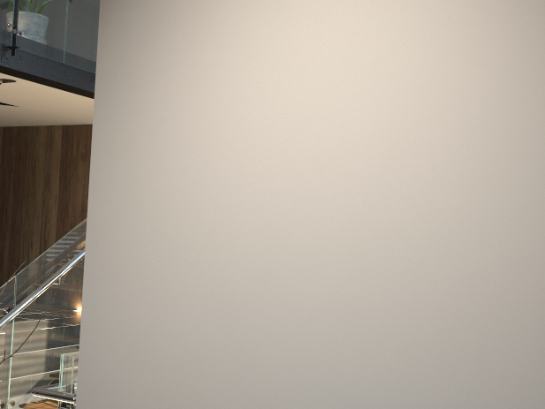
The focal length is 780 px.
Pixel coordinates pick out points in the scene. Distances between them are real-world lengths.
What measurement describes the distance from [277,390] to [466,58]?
67cm

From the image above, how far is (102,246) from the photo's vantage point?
1.63 metres

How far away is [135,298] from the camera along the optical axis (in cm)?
159

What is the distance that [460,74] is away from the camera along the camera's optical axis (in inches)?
52.5

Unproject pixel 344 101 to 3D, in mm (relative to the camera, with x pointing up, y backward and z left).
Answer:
(184, -1417, -128)

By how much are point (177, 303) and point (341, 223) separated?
38cm

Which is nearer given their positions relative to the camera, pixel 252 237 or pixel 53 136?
pixel 252 237

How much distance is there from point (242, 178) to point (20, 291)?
13.4 feet

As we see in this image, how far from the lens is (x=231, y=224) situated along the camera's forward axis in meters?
1.50

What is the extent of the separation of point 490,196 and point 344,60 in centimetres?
35

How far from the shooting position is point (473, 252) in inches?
51.5

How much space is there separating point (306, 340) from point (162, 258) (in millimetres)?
343

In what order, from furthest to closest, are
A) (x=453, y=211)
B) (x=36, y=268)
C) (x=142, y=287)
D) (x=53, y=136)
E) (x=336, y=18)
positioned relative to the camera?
1. (x=53, y=136)
2. (x=36, y=268)
3. (x=142, y=287)
4. (x=336, y=18)
5. (x=453, y=211)

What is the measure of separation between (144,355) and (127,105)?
20.4 inches

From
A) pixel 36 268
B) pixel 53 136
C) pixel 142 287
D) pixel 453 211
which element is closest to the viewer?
pixel 453 211

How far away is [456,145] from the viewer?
1.33 m

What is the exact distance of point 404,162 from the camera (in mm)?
1364

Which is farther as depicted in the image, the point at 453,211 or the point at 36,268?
the point at 36,268

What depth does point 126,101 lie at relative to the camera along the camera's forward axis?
1.62 metres

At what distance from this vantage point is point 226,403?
1.48 m

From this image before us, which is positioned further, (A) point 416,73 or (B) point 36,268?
(B) point 36,268

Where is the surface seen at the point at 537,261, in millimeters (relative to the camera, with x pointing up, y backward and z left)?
(-89, -1265, -412)

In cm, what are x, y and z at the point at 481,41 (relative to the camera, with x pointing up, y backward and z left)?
(27, -132, -34)
